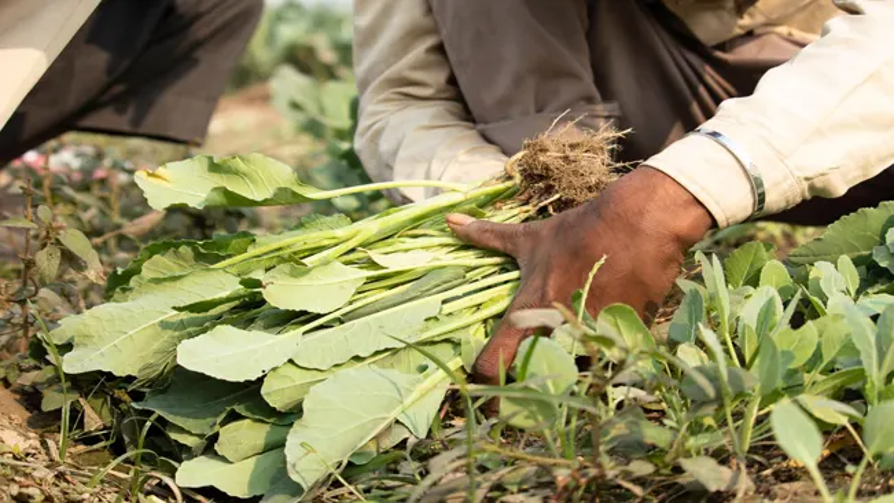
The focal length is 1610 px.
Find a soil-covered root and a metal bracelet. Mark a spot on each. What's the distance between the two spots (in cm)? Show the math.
Soil-covered root: at (566, 166), depth ≈ 120.2 cm
Metal bracelet: at (745, 165), depth ≈ 111.7 cm
Offset across the image ≈ 11.8 cm
Depth offset = 120.2 − 111.7 = 8.5 cm
Distance = √(offset across the image² + depth offset²) = √(11.8² + 8.5²) = 14.5 cm
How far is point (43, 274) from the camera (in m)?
1.26
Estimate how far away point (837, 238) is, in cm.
123.4
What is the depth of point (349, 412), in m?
1.04
